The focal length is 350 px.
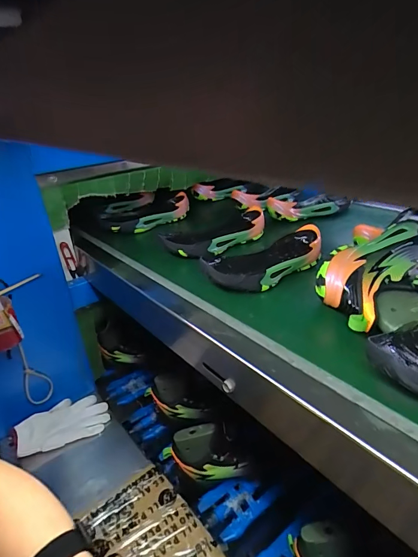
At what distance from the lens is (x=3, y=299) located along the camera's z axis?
0.67m

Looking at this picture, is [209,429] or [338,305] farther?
[209,429]

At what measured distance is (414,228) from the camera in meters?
0.51

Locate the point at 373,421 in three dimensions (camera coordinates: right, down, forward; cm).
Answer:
(15.2, 13.2, 32.7)

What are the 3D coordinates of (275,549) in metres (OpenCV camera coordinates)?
(0.112, 0.455, 0.596)

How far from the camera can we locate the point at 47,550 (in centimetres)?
28.0

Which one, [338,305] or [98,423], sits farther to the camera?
[98,423]

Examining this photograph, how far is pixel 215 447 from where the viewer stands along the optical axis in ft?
2.21

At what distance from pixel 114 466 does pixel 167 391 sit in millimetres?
224

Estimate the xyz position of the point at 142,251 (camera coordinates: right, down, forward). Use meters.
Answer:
(-0.153, -0.063, 0.821)

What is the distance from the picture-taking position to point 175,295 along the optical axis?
57.1cm

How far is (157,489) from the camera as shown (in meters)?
0.67

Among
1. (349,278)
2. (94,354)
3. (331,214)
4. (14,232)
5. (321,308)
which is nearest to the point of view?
(349,278)

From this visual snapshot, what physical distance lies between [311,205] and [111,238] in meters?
0.49

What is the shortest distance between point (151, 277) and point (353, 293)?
33.8 cm

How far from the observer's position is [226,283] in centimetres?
55.8

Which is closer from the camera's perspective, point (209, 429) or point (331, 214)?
point (209, 429)

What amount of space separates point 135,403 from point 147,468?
25.3 centimetres

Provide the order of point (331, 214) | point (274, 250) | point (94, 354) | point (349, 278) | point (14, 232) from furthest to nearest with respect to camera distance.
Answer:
point (94, 354) → point (331, 214) → point (14, 232) → point (274, 250) → point (349, 278)

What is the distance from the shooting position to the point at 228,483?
699 millimetres

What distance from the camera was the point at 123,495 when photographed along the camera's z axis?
2.175 feet

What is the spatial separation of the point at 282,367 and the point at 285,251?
0.32 meters

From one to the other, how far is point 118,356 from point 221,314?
57.9 centimetres
